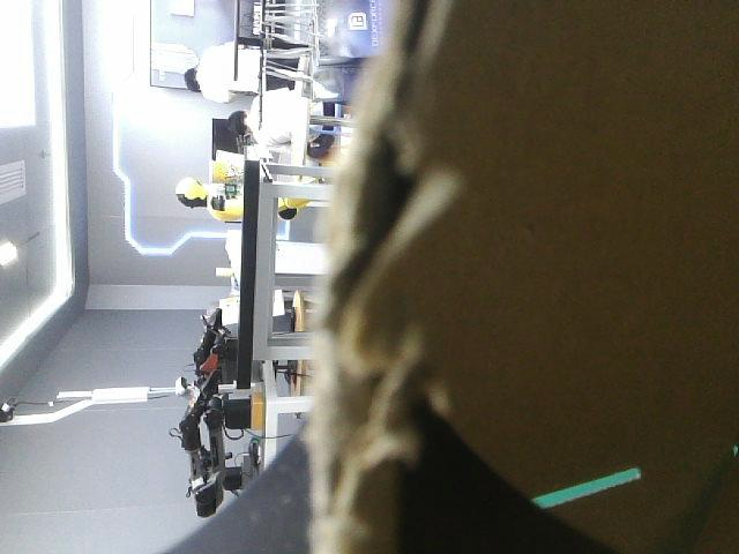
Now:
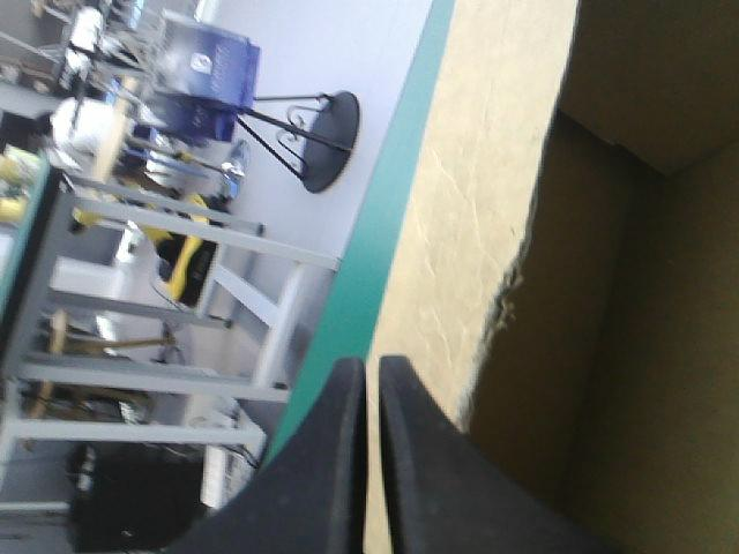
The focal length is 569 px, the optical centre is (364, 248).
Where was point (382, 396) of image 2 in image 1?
on the gripper
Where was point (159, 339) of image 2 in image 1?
hidden
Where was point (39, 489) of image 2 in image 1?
hidden
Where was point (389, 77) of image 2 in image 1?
out of view
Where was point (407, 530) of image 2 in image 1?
on the gripper
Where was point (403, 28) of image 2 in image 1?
out of view
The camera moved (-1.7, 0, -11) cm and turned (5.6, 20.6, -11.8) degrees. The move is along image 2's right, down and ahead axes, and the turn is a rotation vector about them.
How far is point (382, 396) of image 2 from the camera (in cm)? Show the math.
In image 1: it moves with the camera, so can't triangulate
Estimated depth ≈ 9.9 cm
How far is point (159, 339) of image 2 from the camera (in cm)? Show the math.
In image 1: hidden, so can't triangulate
Estimated depth ≈ 368.5 cm
